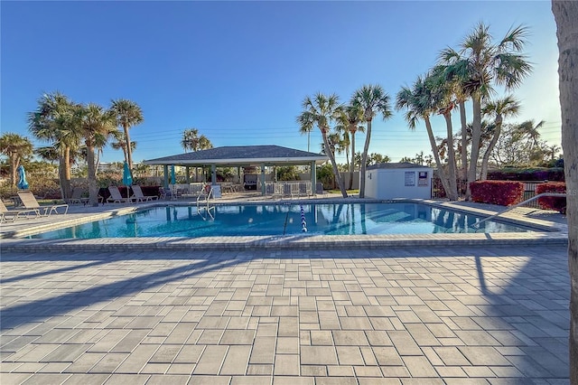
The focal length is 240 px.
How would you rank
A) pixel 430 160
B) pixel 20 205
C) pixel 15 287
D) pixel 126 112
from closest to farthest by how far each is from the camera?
pixel 15 287, pixel 20 205, pixel 126 112, pixel 430 160

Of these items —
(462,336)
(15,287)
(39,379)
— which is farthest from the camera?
(15,287)

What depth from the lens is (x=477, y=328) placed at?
2412 millimetres

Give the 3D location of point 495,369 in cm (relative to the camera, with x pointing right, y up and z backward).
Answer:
(160, -137, -190)

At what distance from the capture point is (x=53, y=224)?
8625mm

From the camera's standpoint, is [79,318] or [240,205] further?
[240,205]

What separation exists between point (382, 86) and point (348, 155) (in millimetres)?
17136

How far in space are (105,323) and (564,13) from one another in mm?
4307

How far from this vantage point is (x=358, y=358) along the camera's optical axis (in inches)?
80.8

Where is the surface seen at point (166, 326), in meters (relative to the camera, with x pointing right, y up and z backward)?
(-1.29, -1.41, -2.57)

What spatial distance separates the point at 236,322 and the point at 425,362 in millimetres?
1797

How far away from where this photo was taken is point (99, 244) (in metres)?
5.37

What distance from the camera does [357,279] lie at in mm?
3668

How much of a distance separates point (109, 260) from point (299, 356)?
449 centimetres

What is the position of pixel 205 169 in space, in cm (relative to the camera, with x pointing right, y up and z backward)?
(-853, 235, -2491)

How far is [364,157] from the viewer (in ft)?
52.9

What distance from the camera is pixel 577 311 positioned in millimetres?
1109

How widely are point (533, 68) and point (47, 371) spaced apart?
673 inches

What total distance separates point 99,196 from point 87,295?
16579 mm

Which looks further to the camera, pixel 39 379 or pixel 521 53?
pixel 521 53

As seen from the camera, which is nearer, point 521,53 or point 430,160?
point 521,53

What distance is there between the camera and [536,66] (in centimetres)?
1085

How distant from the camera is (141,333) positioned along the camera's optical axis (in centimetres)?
247
